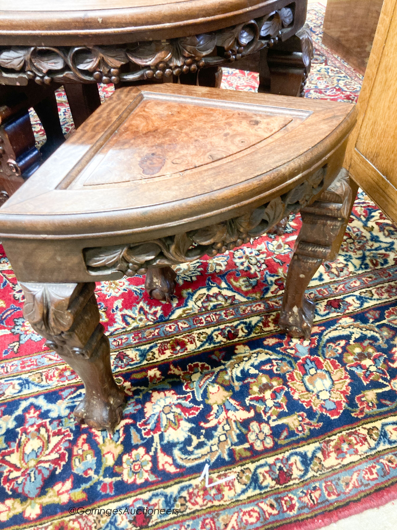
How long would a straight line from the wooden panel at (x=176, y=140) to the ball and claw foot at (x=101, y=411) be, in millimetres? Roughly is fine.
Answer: 428 mm
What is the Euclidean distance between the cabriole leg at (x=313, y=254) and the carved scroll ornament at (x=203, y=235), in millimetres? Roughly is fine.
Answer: 273 mm
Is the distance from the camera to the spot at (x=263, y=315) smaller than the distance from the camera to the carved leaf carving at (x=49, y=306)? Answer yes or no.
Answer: no
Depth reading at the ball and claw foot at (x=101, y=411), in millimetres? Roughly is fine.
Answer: 827 mm
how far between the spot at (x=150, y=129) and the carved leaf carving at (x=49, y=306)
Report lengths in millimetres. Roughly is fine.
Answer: 272 mm
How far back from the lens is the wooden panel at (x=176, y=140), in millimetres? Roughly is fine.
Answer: 696 mm
